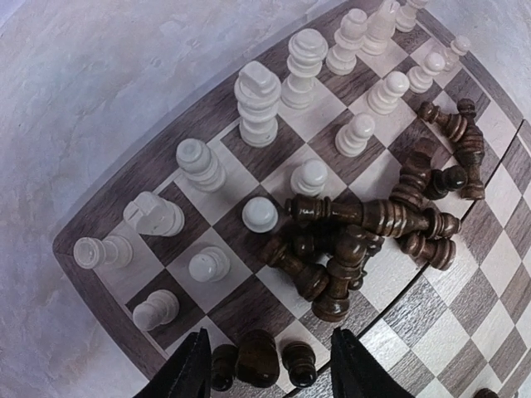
Should the end effector go left or right so it's aligned with the checked wooden chessboard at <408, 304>?
right
Left of the end effector or right of it, where's the dark pawn at <297, 354>?
right
How far ahead of the fingertips is the dark pawn at <297, 354>, measured along the gripper's pointing direction? (Unit: mm) No need to be exact.
13 mm
How far forward until the jaws are level with the checked wooden chessboard? (Unit: mm) No need to be exact.
31 mm
